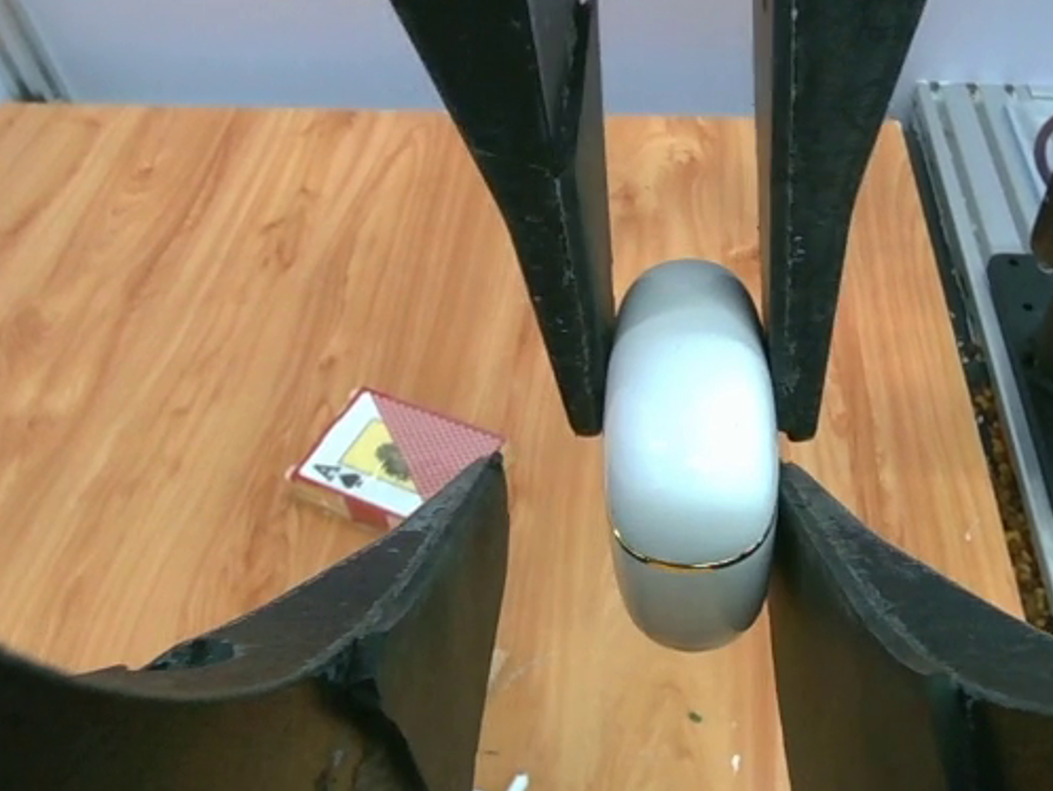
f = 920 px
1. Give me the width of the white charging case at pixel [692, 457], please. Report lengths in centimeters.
about 2 cm
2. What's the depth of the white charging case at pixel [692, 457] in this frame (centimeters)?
about 11 cm
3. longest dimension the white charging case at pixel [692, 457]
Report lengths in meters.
about 0.05 m
